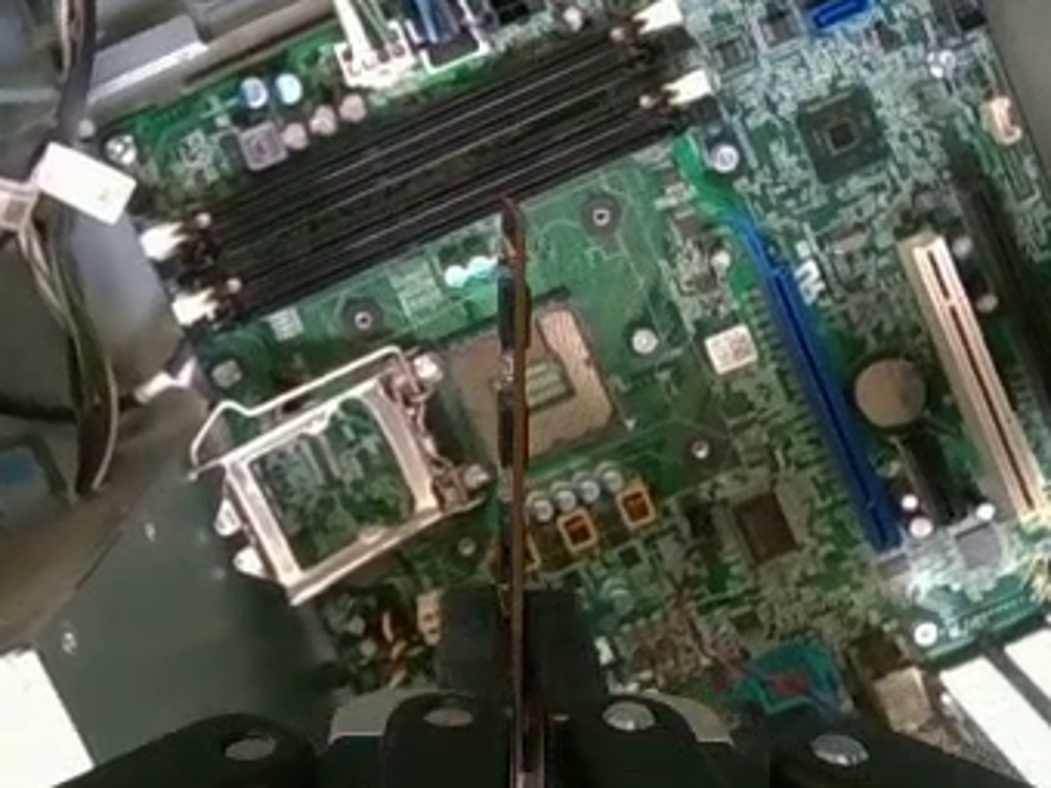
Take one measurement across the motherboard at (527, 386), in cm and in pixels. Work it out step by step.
Physical size: about 25.2 cm
Endpoints: (221, 518), (1041, 165)
Size in the image = sqrt((1041 - 221)^2 + (518 - 165)^2) = 893 px
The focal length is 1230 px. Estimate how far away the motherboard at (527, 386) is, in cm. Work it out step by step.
Distance = focal length * physical size / size in the image = 1230 * 25.2 / 893 = 34.7 cm
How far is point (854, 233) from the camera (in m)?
0.347
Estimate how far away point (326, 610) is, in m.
0.369
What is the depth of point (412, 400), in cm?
35.5
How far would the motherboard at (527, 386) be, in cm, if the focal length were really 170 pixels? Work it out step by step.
Distance = focal length * physical size / size in the image = 170 * 25.2 / 893 = 4.8 cm
